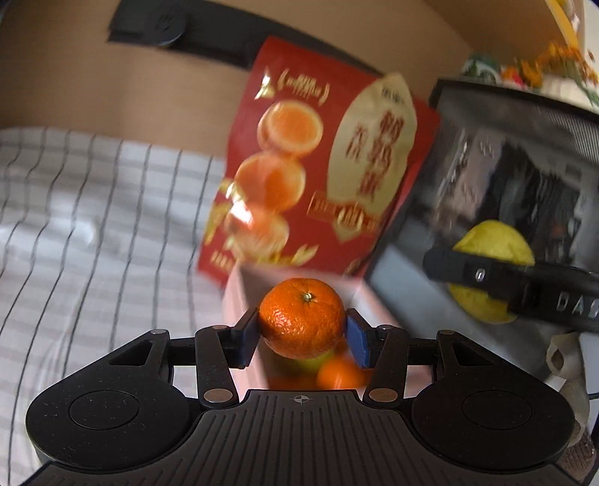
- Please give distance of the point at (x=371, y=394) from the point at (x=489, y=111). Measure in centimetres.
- 40 centimetres
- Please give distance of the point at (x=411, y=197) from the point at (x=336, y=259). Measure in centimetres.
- 20 centimetres
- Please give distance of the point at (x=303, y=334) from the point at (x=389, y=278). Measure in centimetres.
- 34 centimetres
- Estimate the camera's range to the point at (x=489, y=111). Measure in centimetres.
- 29 centimetres
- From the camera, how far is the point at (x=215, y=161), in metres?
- 0.39 metres
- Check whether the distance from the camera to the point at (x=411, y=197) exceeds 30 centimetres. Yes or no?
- Yes
